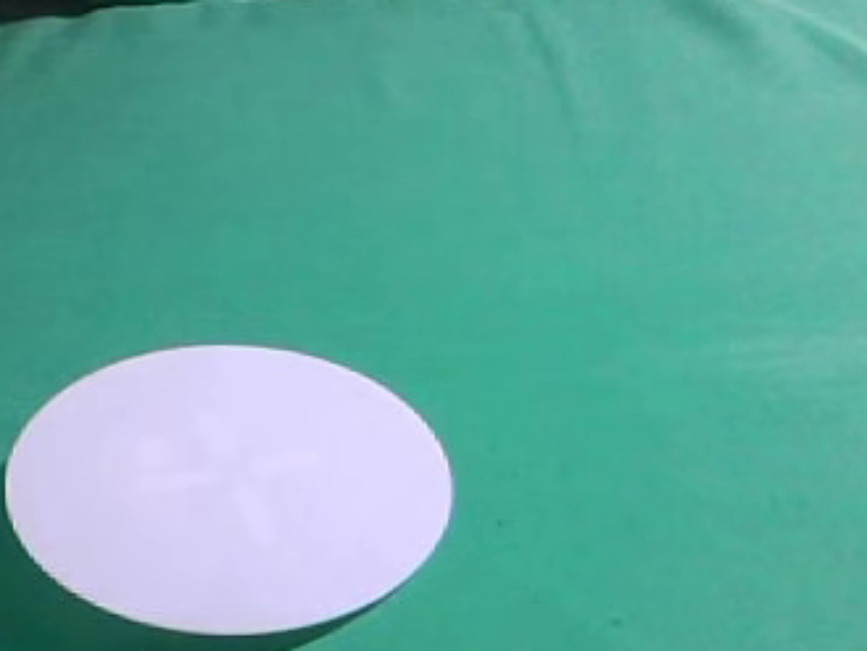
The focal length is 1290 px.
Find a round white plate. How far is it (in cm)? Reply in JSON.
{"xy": [230, 488], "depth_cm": 34.6}
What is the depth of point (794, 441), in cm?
36.2
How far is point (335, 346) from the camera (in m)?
0.411
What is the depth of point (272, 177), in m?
0.506
